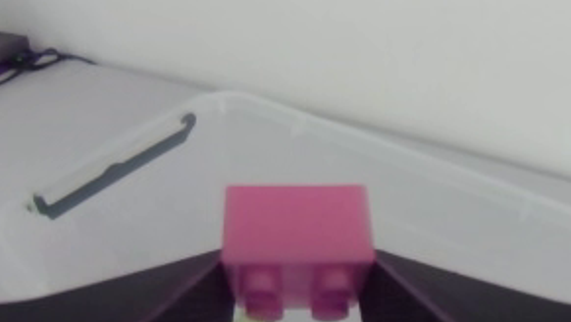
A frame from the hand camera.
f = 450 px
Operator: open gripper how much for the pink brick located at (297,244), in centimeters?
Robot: approx. 3.3 cm
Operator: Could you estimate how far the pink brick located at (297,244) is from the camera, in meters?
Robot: approx. 0.096 m
